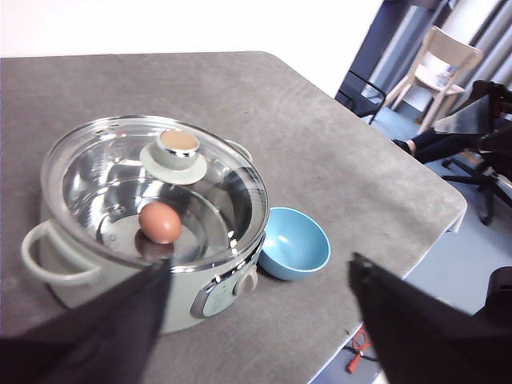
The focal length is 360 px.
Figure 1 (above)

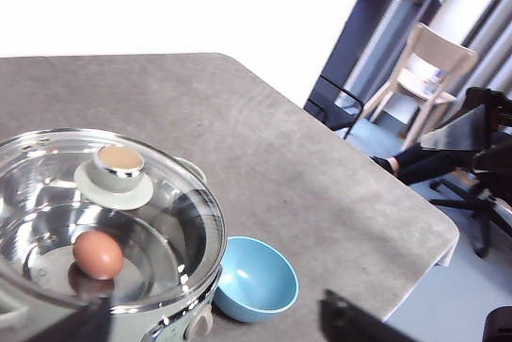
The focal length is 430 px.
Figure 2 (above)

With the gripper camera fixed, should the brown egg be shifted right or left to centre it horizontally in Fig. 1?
Right

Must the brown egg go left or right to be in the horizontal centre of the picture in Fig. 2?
Right

